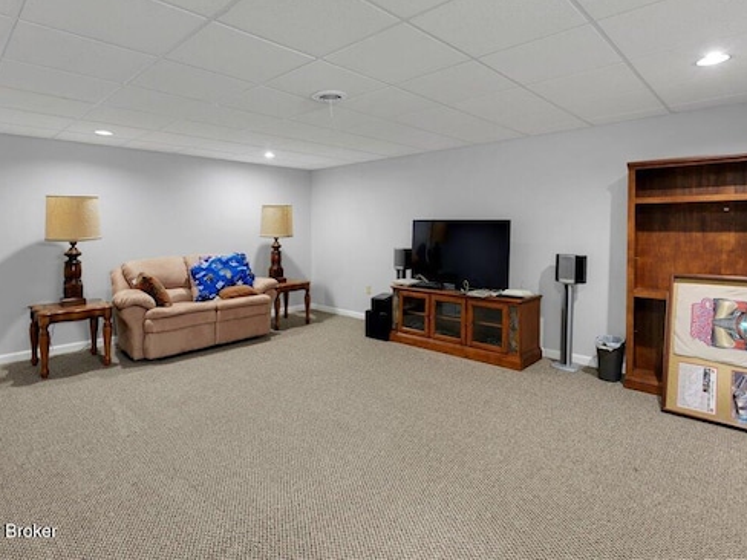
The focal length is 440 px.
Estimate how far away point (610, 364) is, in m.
3.744
